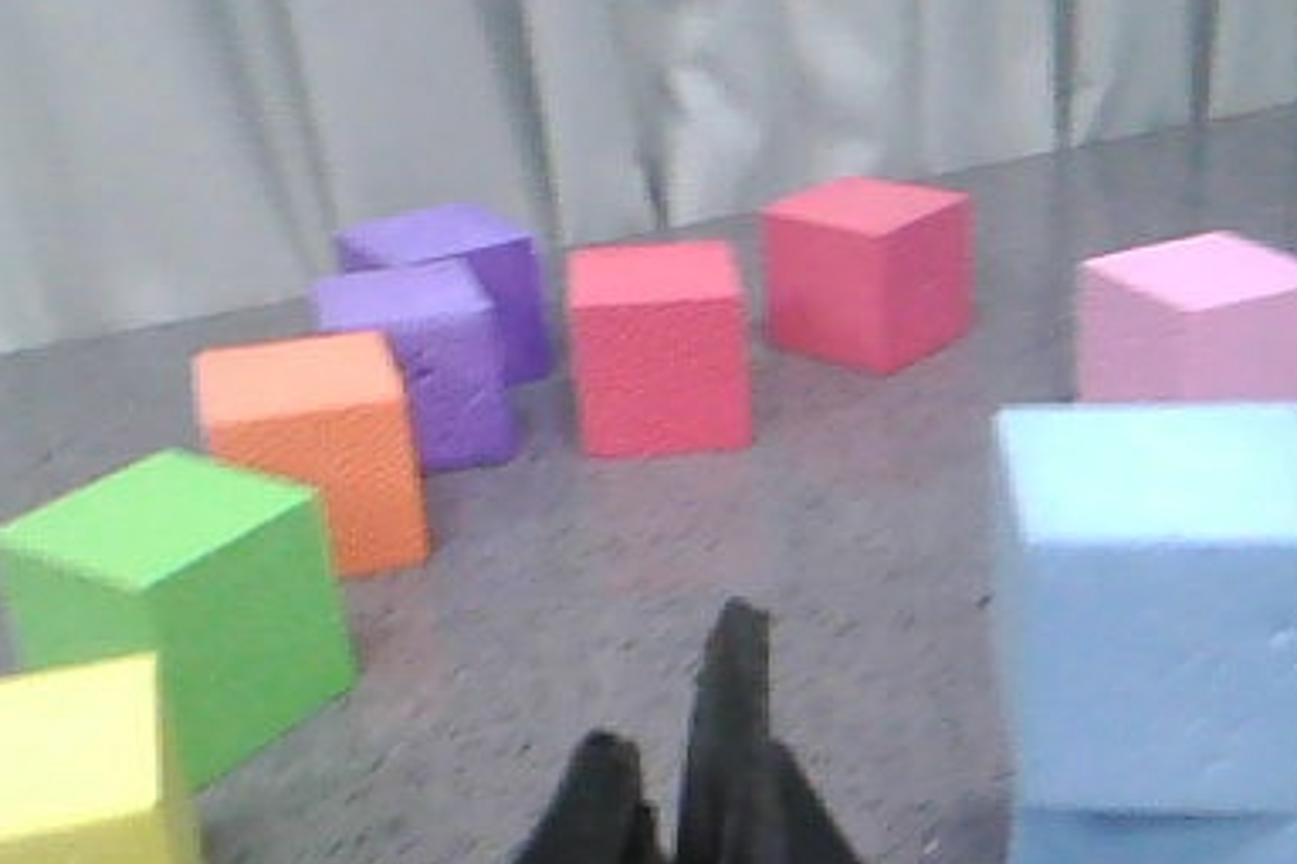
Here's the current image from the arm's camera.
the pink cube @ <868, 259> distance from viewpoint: 638 millimeters
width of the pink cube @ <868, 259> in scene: 83 millimeters
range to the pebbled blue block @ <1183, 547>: 284 millimeters
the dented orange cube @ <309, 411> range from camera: 499 millimeters
